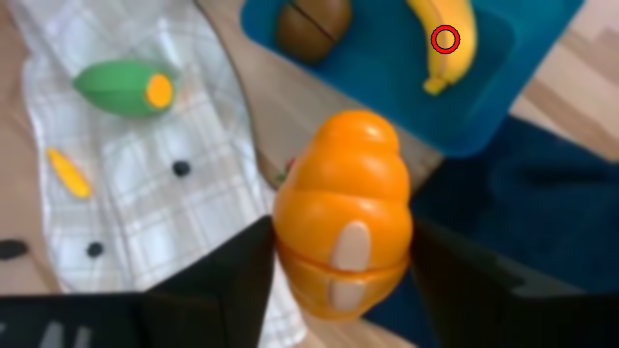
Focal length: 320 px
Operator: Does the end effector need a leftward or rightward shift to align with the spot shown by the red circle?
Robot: Right
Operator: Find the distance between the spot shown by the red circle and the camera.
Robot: 0.219 meters
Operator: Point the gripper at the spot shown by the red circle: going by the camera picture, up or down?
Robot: Up
